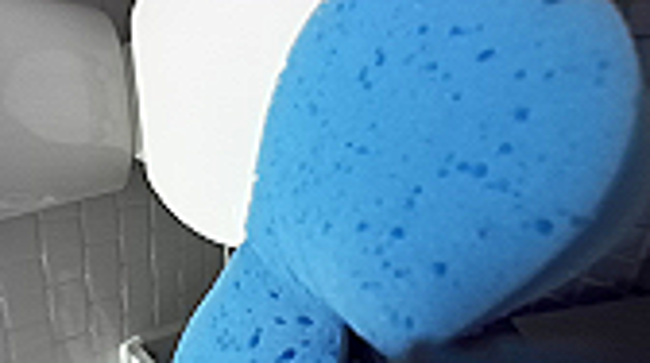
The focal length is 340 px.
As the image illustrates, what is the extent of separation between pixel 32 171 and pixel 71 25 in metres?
0.245

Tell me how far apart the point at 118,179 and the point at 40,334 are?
0.480m

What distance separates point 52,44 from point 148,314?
765mm

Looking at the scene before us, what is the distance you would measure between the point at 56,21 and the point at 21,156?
218mm

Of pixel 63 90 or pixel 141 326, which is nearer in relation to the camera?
pixel 63 90

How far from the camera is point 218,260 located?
111.0 centimetres

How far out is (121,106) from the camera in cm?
59.8

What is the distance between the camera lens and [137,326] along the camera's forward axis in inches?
38.13

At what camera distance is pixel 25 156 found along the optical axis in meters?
0.517

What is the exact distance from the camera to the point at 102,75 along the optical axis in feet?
1.866

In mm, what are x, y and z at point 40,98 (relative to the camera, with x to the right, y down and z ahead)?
(-420, -132, 512)

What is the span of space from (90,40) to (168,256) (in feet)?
2.031

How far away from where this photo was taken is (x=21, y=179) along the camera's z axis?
528 mm

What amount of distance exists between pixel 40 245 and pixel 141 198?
9.00 inches

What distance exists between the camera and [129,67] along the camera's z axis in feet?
1.967

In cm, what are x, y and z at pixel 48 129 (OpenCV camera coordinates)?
(-42.0, -8.7, 52.7)

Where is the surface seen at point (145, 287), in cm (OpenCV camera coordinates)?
(-48.3, 29.3, 95.2)

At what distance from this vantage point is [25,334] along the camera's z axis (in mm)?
772

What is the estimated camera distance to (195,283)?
107.4cm

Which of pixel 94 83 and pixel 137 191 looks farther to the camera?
pixel 137 191

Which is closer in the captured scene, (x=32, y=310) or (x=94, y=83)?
(x=94, y=83)
